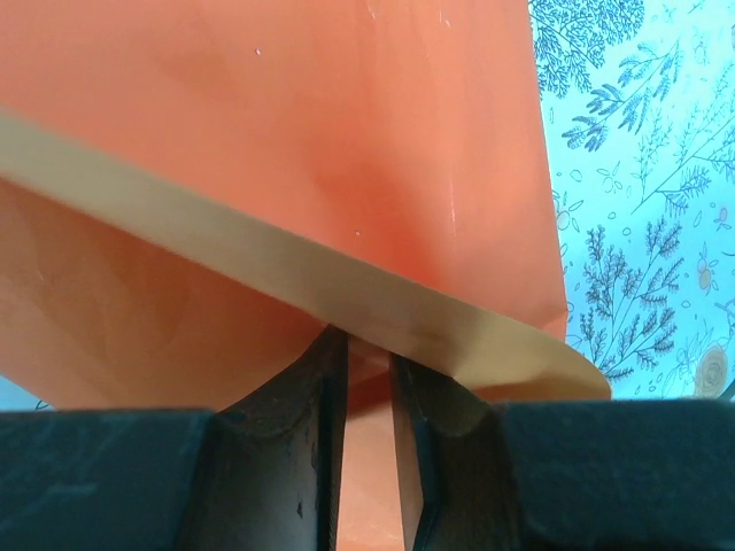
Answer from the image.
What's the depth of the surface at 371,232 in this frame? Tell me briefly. I'd estimate 157 mm.
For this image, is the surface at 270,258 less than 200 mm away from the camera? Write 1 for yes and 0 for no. 1
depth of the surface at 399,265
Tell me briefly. Approximately 162 mm.
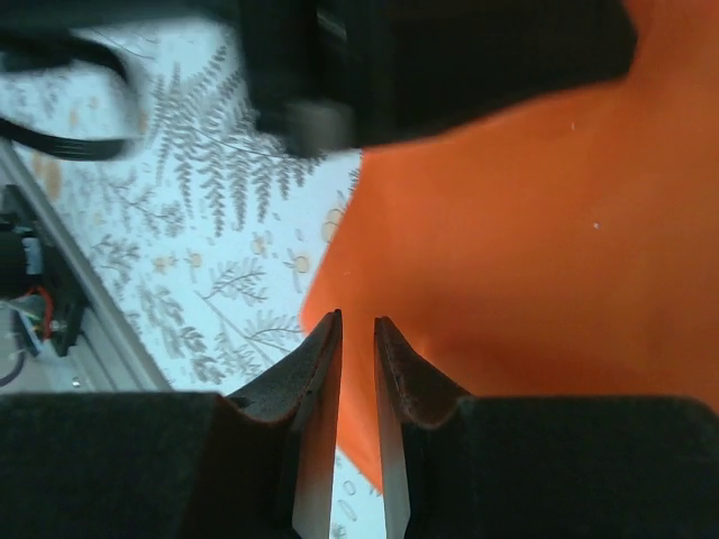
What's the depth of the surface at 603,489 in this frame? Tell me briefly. I'd estimate 30 mm.
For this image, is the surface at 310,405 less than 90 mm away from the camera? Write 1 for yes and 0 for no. 1
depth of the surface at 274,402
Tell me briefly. Approximately 76 mm.
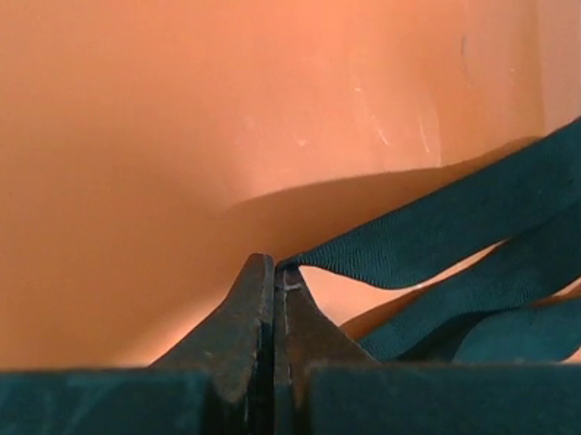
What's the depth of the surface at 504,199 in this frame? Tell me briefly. I'd estimate 171 mm.
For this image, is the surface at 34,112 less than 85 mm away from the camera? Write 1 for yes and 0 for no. 0
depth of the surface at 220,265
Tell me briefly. Approximately 148 mm.
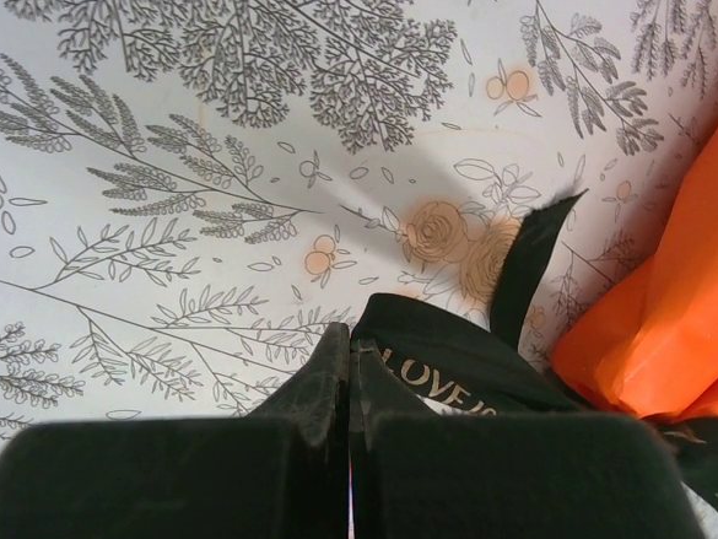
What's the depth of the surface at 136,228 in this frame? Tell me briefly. I'd estimate 156 mm.
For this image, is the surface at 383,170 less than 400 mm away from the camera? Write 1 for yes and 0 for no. 1
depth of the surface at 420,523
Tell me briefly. Approximately 29 mm.
